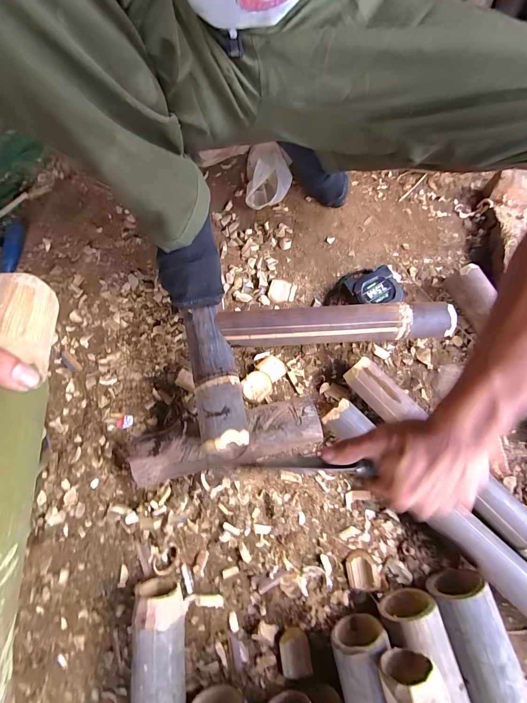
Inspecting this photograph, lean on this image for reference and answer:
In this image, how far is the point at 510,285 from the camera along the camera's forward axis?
223 mm

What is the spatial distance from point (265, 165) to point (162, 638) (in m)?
0.718

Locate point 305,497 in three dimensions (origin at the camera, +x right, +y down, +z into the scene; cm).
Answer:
(6.4, 22.2, 47.7)

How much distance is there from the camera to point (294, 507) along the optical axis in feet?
1.539

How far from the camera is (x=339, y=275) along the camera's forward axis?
568 mm

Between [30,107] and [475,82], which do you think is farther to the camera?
[475,82]

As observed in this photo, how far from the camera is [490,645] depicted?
372mm

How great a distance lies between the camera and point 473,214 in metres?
0.607

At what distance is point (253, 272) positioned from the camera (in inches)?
22.42

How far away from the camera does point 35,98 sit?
183 mm

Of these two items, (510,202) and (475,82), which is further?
(510,202)

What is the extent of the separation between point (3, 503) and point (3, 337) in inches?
5.45

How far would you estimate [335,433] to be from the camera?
475mm

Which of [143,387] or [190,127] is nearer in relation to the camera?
[190,127]

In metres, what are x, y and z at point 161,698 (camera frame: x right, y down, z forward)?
(-0.118, 0.400, 0.361)

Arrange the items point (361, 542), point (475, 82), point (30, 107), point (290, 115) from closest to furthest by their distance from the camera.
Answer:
point (30, 107) → point (475, 82) → point (290, 115) → point (361, 542)

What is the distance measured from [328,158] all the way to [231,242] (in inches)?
8.75

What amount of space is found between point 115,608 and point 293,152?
31.41 inches

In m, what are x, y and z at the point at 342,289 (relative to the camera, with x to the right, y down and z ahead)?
(0.141, -0.110, 0.557)

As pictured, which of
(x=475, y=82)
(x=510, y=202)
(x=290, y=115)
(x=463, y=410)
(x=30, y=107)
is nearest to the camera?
(x=30, y=107)

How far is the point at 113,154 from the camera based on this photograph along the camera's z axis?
0.243m

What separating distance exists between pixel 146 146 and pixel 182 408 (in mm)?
358

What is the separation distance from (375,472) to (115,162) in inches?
13.87
